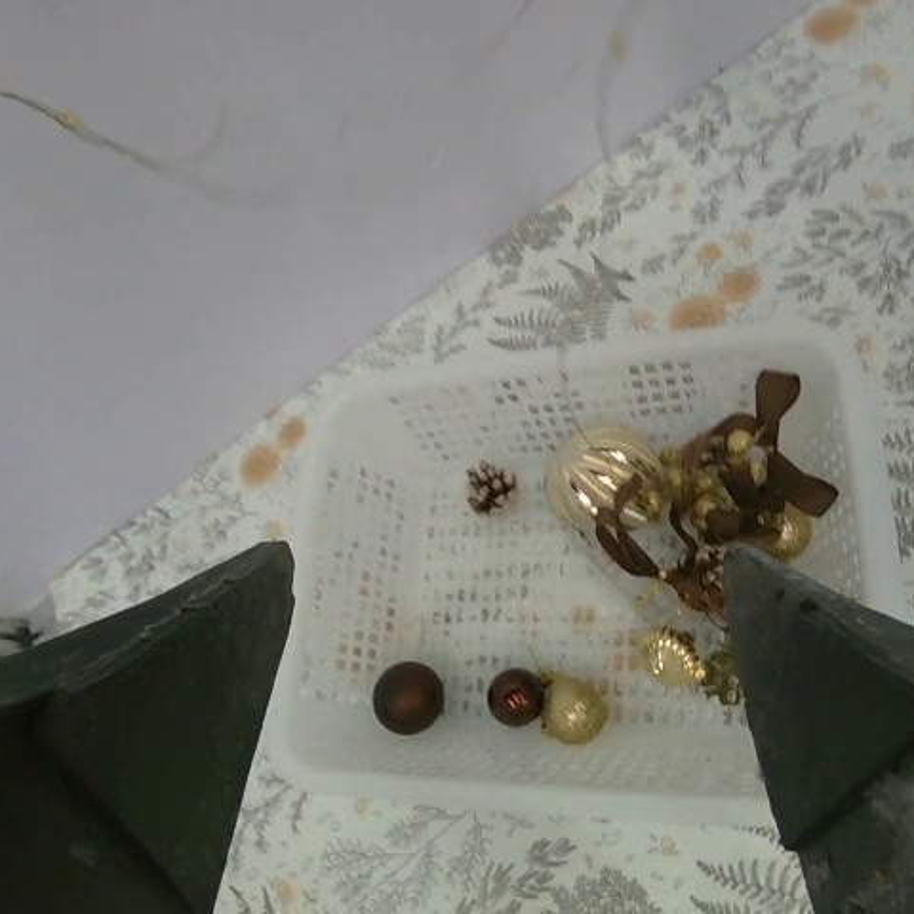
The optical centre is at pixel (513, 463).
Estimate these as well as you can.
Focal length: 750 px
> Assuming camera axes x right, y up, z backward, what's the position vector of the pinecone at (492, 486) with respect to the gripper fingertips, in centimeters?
[-1.3, 0.3, -37.3]
